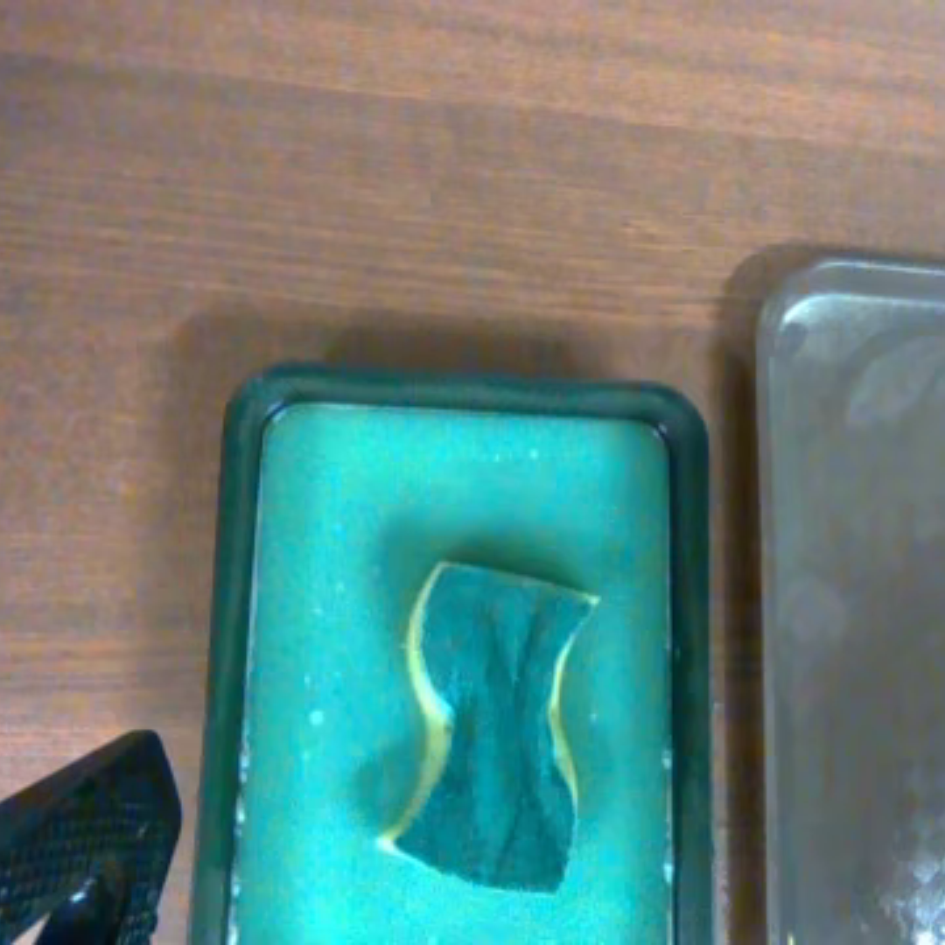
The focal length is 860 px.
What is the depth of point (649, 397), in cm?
35.8
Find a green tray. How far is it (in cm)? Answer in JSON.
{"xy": [292, 384], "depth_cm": 34.1}
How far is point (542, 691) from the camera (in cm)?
33.4
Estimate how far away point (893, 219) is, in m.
0.44
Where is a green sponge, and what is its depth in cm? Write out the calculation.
Pixel: (484, 828)
Endpoints: (473, 879), (511, 572)
Size in the image = √((511 - 473)² + (879 - 572)²) = 309 px
Actual size ≈ 11.5 cm
Distance = focal length × actual size / size in the image = 860 × 11.5 / 309 = 32.0 cm
